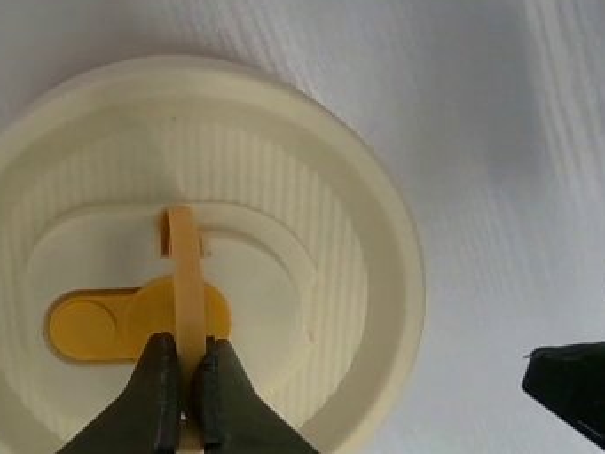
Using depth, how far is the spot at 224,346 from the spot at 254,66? It comes to 4.0 inches.
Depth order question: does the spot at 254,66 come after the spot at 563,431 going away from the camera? no
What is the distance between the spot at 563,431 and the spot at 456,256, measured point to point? 3.5 inches or so.
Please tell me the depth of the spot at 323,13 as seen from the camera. Approximately 8.2 inches.
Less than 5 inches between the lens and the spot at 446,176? no
